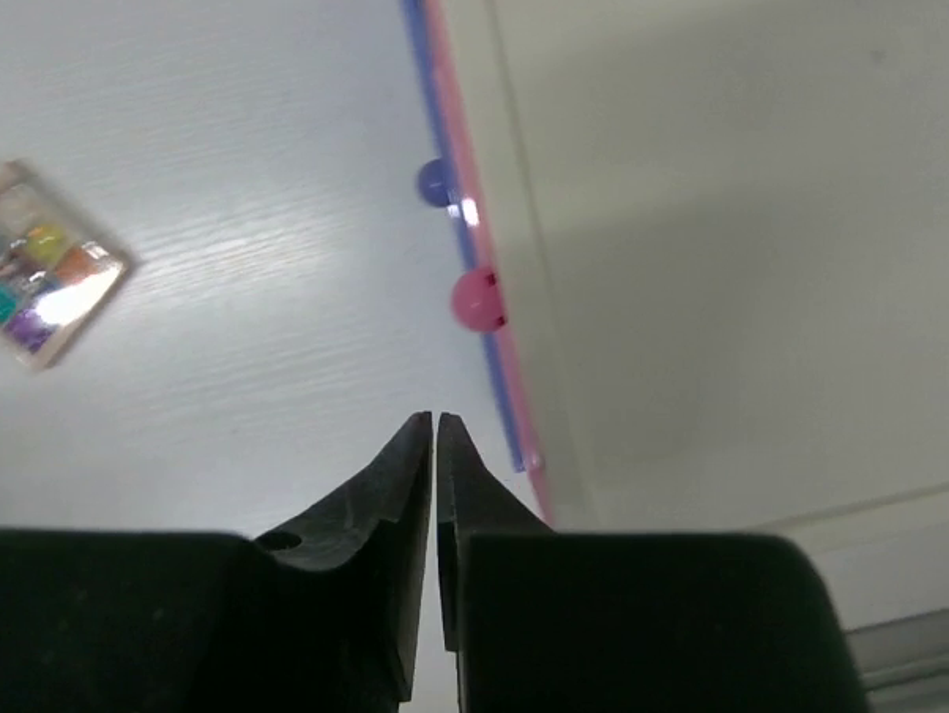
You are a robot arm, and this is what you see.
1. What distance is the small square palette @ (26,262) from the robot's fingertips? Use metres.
roughly 0.248 meters
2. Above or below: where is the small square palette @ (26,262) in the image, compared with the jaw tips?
above
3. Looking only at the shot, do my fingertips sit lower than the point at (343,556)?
no
